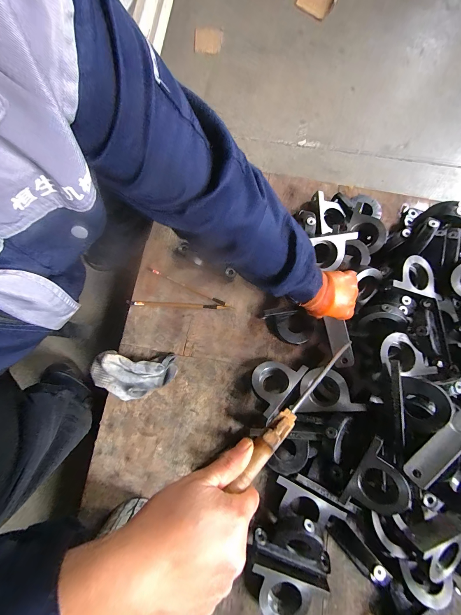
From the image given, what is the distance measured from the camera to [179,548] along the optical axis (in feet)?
0.551

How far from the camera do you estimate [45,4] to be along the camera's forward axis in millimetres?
118

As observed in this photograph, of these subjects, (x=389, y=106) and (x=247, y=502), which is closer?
(x=247, y=502)

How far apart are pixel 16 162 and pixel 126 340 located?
18.24 inches

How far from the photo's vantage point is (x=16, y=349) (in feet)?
0.804

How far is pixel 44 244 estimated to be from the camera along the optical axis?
8.88 inches

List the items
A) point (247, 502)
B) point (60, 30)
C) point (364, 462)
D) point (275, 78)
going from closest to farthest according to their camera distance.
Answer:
point (60, 30), point (247, 502), point (364, 462), point (275, 78)

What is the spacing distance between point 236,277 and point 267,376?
236mm

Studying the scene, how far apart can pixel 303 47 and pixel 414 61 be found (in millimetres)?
425

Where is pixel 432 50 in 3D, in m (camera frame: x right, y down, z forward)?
(0.754, -0.962, 0.963)

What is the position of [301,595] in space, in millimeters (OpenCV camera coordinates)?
(131, 528, 474)

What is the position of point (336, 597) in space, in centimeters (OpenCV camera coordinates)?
(21.0, 57.3, 51.0)

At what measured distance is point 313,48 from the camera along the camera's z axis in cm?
103.5

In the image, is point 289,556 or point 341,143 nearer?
point 289,556

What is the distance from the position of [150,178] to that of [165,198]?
0.067 feet

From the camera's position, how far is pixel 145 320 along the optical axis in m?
0.601

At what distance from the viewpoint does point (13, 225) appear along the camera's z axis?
19.7 cm

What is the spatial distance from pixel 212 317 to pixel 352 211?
42.0cm

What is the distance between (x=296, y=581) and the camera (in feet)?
1.578

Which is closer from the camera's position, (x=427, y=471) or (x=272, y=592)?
(x=427, y=471)

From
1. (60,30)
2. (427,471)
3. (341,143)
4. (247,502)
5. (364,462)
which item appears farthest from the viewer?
(341,143)

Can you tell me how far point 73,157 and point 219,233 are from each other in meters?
0.145

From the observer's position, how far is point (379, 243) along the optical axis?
59.8 cm
